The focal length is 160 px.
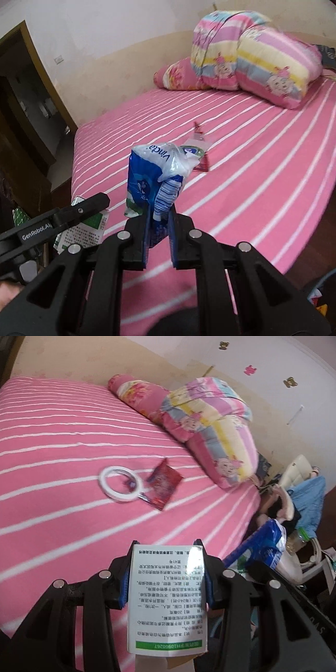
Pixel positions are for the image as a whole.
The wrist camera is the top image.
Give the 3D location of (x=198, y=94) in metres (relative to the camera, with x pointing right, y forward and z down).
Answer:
(0.174, 0.813, -0.410)

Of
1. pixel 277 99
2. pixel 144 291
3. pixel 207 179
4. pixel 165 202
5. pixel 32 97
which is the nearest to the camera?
pixel 165 202

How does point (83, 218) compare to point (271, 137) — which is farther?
point (271, 137)

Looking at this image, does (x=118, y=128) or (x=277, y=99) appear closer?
(x=277, y=99)

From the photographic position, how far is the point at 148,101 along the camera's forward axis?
1075mm

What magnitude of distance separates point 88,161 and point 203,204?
0.549 meters

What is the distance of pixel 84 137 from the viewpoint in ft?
3.155

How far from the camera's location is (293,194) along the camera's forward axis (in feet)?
0.815

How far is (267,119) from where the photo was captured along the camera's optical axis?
1.464 feet

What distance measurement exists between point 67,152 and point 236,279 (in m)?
3.051

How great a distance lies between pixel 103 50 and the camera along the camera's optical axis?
1240 mm

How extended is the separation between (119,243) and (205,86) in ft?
2.994

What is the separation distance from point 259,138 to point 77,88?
1679 millimetres

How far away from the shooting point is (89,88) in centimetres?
137.5

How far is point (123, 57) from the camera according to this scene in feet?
4.537

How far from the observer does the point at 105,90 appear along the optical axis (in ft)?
4.838

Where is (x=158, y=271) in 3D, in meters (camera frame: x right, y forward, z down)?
(-0.013, 0.229, 0.175)
